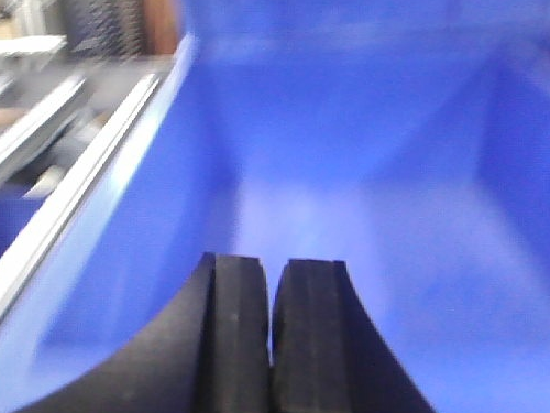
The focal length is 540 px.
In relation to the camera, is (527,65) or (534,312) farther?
(527,65)

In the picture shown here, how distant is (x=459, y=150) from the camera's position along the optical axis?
622 millimetres

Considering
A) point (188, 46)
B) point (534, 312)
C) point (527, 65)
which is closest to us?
point (534, 312)

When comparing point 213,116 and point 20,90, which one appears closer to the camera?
point 213,116

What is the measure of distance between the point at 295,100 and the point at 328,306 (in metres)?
0.52

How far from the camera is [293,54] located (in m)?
0.58

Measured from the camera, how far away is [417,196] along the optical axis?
0.62 metres

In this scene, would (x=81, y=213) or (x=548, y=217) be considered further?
(x=548, y=217)

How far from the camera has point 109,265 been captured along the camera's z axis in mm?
283

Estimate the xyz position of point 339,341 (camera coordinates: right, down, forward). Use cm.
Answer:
(1.0, 2.2, 9.1)

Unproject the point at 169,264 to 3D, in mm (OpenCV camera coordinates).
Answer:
(-79, 44, 410)

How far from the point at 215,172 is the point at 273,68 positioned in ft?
0.44

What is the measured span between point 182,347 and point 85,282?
0.18m

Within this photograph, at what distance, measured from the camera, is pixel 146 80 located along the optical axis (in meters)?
1.06

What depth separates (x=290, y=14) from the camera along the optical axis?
599 mm

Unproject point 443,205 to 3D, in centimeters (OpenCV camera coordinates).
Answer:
(18.2, -0.2, 59.8)

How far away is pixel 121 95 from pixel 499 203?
78.0 centimetres

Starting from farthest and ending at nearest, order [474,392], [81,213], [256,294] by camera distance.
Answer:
[81,213], [474,392], [256,294]

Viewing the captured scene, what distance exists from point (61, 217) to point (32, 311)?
0.45m

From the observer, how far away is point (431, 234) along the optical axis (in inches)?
21.81

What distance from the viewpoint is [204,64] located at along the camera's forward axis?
0.59 meters

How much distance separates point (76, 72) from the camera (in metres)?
1.08

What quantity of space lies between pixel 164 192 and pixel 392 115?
308 millimetres
